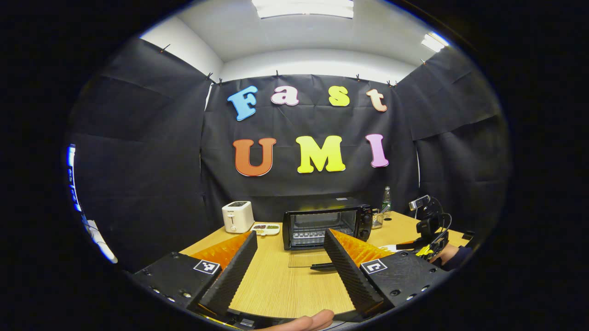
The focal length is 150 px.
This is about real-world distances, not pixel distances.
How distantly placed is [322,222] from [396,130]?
1065mm

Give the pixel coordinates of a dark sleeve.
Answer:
[456, 257]

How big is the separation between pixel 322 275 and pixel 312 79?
4.873 feet

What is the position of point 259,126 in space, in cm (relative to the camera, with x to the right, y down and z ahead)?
(-23.6, -35.0, 101.1)

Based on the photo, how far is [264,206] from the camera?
0.937 metres

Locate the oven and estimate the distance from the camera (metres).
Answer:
[327,222], 0.652 metres

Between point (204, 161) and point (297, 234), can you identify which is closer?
point (297, 234)

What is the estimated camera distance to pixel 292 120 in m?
1.029

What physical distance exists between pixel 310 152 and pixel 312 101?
19.14 inches

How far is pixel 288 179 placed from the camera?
3.174 ft

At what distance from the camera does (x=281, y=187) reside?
0.958m

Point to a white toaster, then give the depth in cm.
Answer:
(238, 216), 62.3 cm

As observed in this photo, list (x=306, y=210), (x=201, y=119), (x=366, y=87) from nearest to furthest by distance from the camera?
(x=306, y=210) → (x=201, y=119) → (x=366, y=87)

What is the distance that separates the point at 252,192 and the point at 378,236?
0.794 m

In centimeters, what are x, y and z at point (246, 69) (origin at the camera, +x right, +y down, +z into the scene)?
(-48.2, -119.3, 115.1)

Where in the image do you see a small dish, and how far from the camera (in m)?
(265, 228), 0.707 m

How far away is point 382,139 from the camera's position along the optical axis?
39.05 inches

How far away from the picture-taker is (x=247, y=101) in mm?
1032

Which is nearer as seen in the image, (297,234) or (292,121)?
(297,234)

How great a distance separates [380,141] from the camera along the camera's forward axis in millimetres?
984

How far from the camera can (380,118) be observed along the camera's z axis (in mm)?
1048
